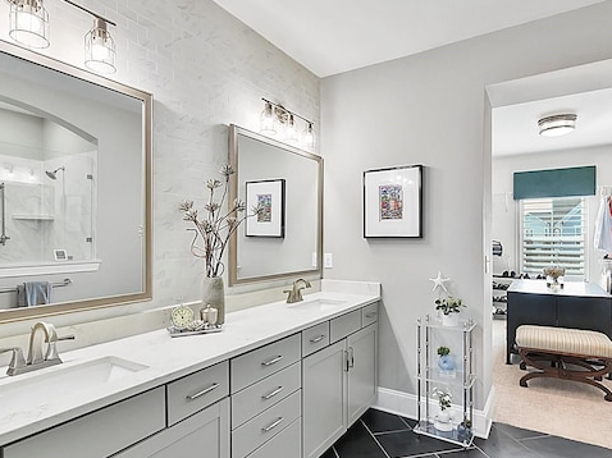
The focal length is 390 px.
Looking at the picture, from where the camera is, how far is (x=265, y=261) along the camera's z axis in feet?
9.04

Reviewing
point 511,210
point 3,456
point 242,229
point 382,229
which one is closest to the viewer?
point 3,456

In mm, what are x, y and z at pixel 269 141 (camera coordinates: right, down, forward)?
(-253, -611, 2793)

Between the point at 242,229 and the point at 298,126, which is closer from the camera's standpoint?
the point at 242,229

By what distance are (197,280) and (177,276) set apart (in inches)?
5.5

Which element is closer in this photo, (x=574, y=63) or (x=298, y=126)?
(x=574, y=63)

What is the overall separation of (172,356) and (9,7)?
1.46 m

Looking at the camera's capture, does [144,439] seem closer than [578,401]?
Yes

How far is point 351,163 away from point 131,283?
200cm

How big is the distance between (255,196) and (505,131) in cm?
384

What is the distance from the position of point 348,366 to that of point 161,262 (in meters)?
1.38

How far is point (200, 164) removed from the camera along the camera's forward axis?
2.30 meters

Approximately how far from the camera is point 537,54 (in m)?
2.54

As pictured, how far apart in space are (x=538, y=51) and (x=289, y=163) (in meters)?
1.80

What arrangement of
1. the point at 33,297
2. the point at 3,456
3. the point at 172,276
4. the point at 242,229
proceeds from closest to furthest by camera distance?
the point at 3,456 < the point at 33,297 < the point at 172,276 < the point at 242,229

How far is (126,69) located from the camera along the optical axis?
6.36ft

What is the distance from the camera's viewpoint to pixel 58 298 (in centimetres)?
163

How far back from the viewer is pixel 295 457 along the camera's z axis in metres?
2.01

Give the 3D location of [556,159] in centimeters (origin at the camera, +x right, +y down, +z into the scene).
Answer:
(399, -110, 623)

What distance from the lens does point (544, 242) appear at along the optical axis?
6389mm

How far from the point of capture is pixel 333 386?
2405 mm

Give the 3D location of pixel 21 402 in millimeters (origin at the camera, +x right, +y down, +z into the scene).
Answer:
(-935, 572, 1296)

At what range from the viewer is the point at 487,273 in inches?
112
